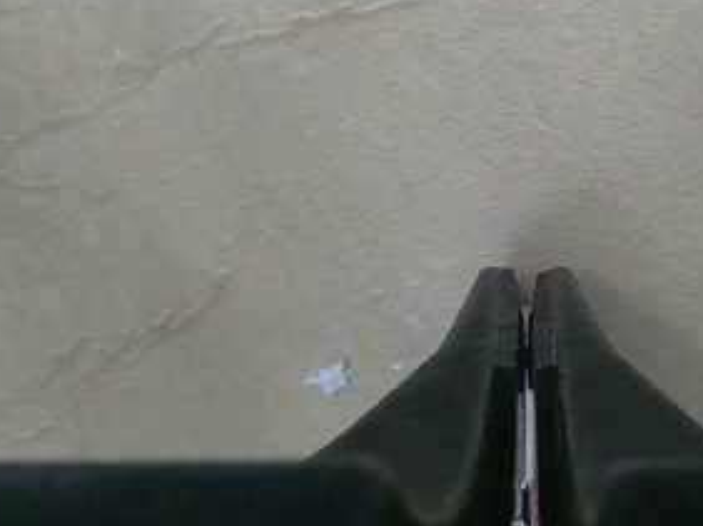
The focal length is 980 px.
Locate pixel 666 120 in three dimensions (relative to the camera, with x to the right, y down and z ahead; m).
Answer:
(0.046, -0.021, 0.139)

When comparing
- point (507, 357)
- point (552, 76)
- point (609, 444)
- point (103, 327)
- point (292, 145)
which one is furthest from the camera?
point (103, 327)

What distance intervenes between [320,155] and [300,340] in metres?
0.03

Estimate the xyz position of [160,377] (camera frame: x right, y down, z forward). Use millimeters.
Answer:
(-33, 20, 185)

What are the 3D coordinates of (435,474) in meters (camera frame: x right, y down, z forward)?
(0.006, 0.016, 0.075)

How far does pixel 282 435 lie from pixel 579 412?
3.79 inches

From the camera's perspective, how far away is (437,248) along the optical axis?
0.519 ft

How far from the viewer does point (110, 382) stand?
0.19m

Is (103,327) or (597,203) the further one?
(103,327)

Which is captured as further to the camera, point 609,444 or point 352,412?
point 352,412

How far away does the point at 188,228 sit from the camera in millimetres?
176

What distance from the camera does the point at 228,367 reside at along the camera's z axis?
17.9 cm

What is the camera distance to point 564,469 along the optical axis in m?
0.08

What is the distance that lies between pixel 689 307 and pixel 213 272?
0.08 metres

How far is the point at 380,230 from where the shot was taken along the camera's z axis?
16.2 centimetres

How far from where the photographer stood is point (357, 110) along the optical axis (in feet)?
0.52

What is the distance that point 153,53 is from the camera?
171mm

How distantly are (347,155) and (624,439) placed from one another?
89mm

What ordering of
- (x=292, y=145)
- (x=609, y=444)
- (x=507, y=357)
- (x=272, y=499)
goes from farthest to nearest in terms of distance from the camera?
(x=292, y=145), (x=507, y=357), (x=609, y=444), (x=272, y=499)

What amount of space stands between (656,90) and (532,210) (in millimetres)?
27

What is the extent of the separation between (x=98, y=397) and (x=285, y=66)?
0.237ft

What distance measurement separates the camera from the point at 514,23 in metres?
0.14

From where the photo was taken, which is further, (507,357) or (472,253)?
(472,253)
